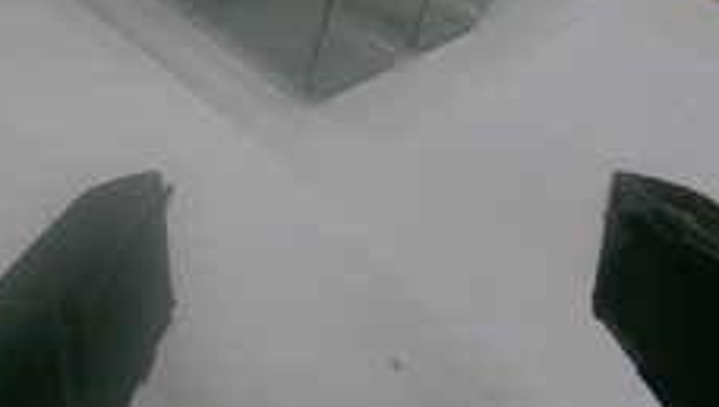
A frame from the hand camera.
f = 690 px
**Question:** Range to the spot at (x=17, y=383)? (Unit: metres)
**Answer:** 0.066 metres

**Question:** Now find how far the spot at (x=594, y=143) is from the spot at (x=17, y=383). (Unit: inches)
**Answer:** 8.8 inches

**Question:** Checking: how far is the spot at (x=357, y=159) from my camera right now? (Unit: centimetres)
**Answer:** 21.0 centimetres

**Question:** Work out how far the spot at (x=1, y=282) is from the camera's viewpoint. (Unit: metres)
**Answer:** 0.068 metres

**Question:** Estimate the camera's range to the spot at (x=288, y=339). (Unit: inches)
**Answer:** 6.1 inches

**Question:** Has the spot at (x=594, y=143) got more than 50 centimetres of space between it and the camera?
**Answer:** no

